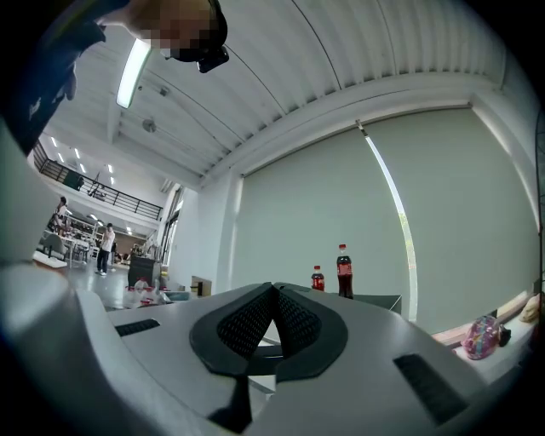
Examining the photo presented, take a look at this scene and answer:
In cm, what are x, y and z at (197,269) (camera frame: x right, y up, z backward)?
(-111.3, -72.3, -163.4)

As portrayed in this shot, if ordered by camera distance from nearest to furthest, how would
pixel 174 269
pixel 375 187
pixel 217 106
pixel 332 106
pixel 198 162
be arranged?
pixel 375 187
pixel 332 106
pixel 217 106
pixel 198 162
pixel 174 269

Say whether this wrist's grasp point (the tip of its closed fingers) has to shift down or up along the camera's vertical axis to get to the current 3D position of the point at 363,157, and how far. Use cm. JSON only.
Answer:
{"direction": "up", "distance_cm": 62.1}

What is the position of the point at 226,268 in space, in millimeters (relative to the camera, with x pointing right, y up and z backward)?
(-576, -591, -1441)

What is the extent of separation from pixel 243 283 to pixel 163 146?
2.521 meters

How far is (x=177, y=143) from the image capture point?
62.98 inches

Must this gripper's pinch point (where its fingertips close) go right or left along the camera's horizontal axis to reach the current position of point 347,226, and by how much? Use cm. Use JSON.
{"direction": "right", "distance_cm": 57.6}

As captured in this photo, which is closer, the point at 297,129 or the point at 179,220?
the point at 297,129

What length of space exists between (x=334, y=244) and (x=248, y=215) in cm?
107.9

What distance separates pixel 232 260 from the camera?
1.534 meters

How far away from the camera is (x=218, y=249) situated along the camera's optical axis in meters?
1.442

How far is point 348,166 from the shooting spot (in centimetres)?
104.3

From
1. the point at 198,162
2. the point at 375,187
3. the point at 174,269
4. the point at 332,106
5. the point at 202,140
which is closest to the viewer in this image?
the point at 375,187

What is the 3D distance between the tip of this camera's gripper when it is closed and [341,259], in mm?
476

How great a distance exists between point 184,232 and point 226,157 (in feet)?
5.754

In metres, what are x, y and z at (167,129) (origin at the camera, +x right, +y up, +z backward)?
(-1.570, 1.324, -1.334)

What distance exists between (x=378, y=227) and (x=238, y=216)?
158.1cm

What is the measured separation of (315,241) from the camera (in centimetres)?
103.5

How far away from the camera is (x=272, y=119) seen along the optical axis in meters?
1.422

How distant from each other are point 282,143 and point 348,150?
797 mm

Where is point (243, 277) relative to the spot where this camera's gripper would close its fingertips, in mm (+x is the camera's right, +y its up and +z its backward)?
(-329, -593, -1246)

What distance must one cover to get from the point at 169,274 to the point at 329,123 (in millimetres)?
4086

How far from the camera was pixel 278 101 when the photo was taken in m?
1.197

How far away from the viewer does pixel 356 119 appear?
1.039 m

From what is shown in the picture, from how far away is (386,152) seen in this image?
2.809 feet

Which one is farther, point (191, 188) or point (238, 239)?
point (191, 188)

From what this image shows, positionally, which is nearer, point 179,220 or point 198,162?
point 198,162
